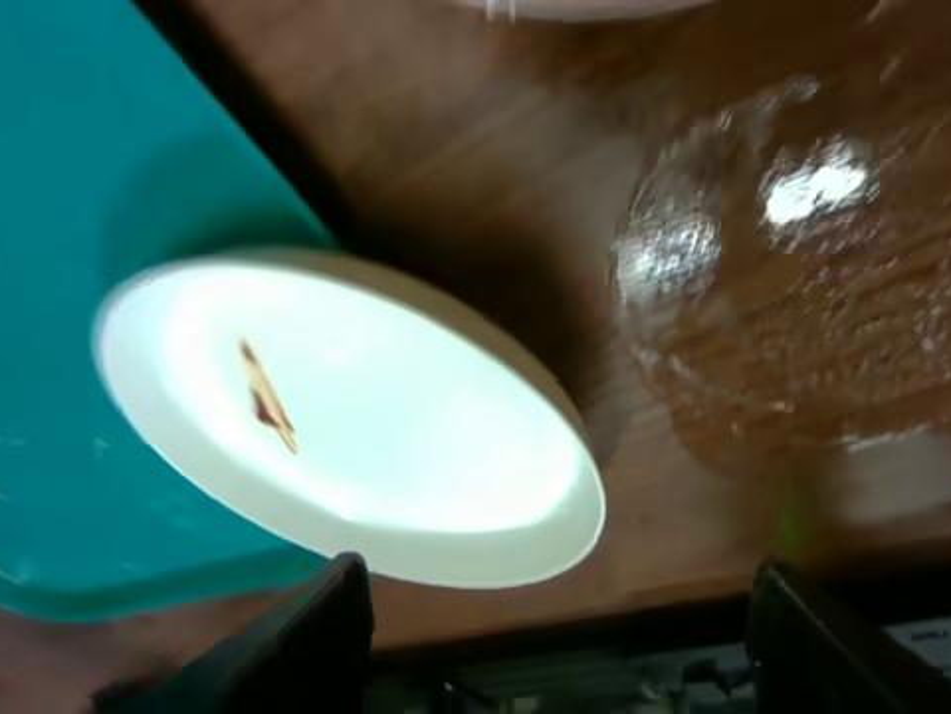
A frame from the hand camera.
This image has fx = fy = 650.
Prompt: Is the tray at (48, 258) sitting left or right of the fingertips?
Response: Left.

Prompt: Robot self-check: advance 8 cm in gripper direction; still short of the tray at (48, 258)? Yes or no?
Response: Yes.

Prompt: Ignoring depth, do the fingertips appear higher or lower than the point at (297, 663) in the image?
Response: Higher.

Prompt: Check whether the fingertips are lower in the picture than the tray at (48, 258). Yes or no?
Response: Yes.

